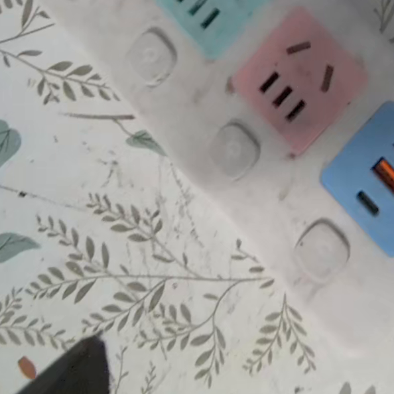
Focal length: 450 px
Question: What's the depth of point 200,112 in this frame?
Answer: ~15.4 cm

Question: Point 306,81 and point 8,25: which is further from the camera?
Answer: Point 8,25

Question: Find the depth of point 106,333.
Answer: ~21.6 cm

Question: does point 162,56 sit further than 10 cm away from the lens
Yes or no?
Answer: Yes

